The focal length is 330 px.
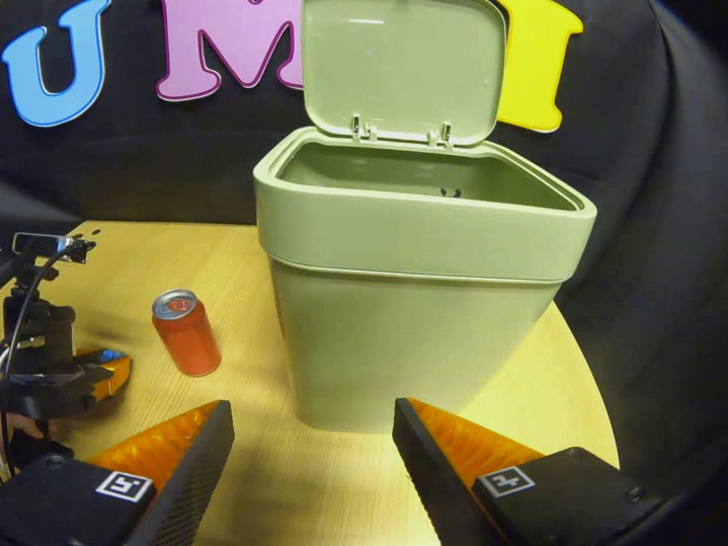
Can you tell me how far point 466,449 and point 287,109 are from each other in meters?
0.51

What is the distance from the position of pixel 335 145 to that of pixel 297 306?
0.19 meters

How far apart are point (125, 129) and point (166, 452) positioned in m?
0.62

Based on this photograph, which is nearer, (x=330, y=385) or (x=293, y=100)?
(x=330, y=385)

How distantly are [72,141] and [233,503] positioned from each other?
29.98 inches

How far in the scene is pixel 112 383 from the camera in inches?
10.22

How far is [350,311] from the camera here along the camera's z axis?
0.18m

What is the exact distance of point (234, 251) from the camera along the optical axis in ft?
1.94

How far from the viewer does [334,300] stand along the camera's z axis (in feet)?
0.57

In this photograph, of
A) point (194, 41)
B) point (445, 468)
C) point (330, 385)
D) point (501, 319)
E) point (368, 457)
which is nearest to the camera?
point (445, 468)

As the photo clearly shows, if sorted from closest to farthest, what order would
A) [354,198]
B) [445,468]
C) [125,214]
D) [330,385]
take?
[445,468] < [354,198] < [330,385] < [125,214]

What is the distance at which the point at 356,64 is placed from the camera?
243 millimetres

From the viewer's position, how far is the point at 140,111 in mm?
397

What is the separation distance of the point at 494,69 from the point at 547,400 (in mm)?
421

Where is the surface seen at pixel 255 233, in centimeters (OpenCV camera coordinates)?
(-22.5, -9.5, 65.0)

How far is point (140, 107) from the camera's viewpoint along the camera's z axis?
0.39 m

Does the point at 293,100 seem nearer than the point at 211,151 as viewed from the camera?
Yes

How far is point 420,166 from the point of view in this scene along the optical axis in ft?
1.04

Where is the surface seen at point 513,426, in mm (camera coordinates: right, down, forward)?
(181, 196, 306)

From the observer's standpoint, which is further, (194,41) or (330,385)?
(194,41)

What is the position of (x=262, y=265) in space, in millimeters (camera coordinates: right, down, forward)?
(-180, -14, 561)

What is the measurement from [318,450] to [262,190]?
28.6 centimetres

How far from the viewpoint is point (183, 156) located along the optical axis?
1.620 feet
